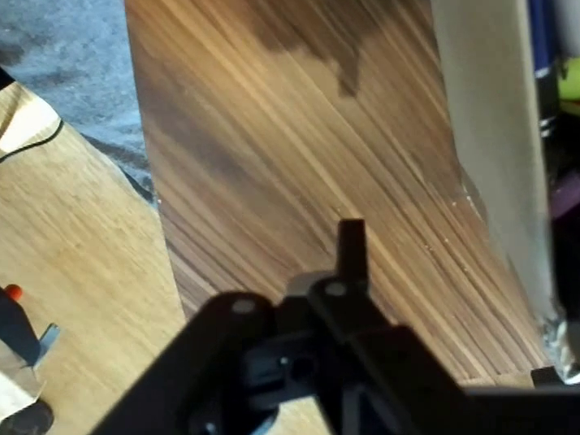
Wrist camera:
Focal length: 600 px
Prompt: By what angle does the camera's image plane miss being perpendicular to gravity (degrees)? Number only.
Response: 31

